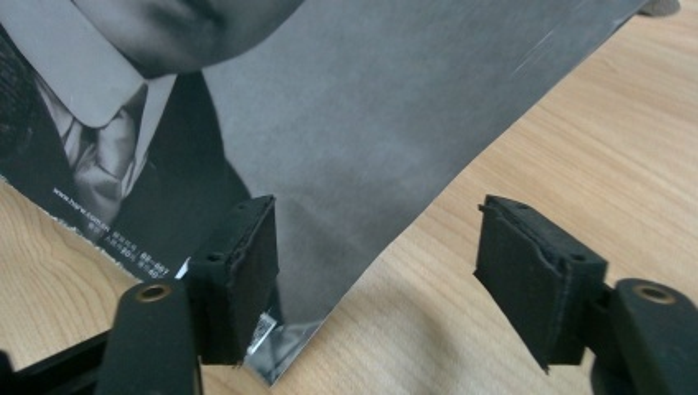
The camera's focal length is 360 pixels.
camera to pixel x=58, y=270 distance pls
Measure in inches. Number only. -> 6.2
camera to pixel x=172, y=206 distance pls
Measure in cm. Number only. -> 15.3
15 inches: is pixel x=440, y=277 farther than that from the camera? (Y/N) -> N
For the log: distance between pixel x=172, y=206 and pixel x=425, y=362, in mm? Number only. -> 121
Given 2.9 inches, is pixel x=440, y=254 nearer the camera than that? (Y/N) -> N
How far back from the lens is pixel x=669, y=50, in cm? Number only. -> 23.2
